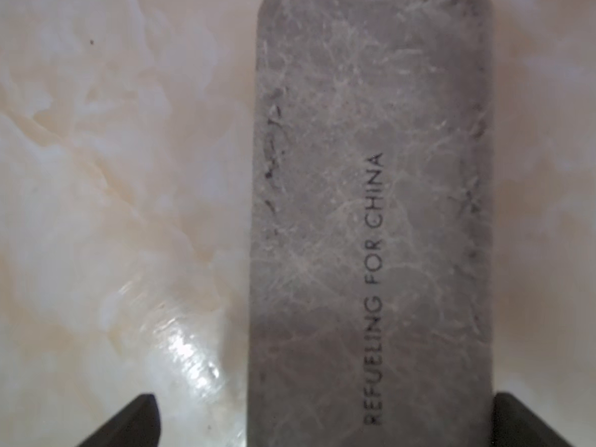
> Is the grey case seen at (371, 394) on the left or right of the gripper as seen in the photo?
Right.
